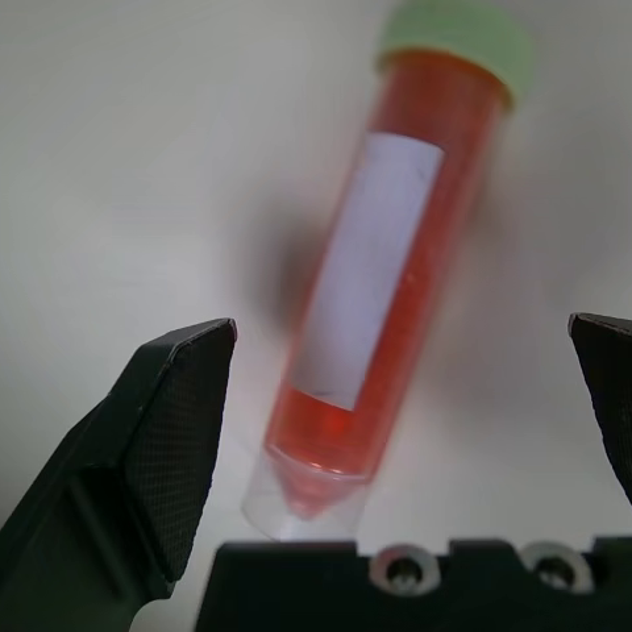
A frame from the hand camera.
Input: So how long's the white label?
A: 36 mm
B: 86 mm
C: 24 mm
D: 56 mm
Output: D
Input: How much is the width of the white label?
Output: 16 mm.
